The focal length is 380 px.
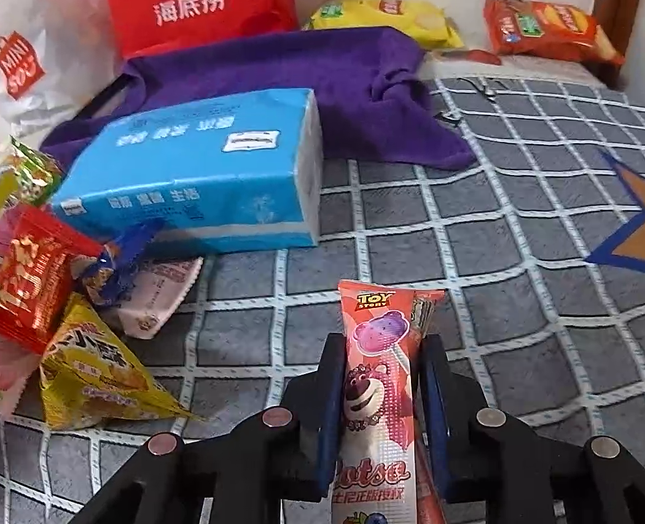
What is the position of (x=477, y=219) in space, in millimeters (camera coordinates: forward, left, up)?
(196, -85, 23)

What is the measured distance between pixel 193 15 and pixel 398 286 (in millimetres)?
405

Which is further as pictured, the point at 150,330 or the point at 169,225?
the point at 169,225

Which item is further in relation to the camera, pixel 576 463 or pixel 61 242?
pixel 61 242

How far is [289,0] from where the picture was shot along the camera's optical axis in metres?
0.39

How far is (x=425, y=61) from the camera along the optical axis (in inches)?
13.84

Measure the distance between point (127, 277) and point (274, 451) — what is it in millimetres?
131

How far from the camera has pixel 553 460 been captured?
60 mm

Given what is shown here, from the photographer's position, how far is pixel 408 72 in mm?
250

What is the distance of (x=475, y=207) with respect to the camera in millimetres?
202

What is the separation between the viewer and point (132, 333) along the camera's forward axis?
0.17m

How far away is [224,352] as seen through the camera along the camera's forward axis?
169 millimetres

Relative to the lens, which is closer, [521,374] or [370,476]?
[370,476]

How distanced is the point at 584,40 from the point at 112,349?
0.57 m

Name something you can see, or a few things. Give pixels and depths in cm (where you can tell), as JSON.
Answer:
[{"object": "purple towel", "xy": [316, 77], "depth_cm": 33.9}, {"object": "blue tissue pack", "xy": [205, 175], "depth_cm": 16.6}, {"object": "red pack", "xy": [33, 286]}, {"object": "long pink Lotso stick pack", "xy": [377, 415], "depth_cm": 9.0}, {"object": "yellow triangular pack", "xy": [88, 372], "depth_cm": 11.2}]

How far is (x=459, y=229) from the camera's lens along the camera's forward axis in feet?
0.64

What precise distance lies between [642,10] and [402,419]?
0.61 meters

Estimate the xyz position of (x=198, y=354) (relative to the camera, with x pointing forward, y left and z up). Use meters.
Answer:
(0.170, 0.059, -0.043)
